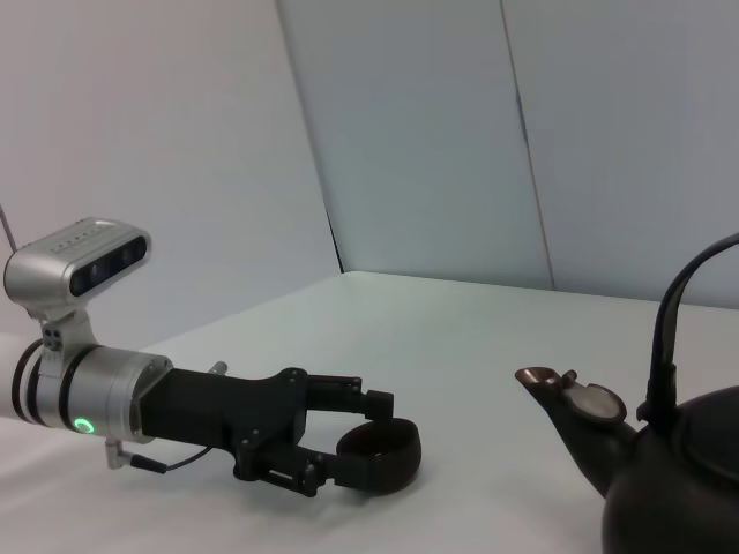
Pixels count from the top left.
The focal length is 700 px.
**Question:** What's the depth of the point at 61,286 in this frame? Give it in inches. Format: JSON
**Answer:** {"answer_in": 15.5}

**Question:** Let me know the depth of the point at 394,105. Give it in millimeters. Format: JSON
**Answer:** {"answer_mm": 814}

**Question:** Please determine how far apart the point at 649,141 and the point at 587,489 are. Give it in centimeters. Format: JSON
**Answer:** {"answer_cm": 32.9}

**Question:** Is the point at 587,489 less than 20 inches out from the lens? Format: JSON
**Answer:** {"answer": true}

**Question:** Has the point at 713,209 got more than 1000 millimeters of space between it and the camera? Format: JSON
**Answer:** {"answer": false}

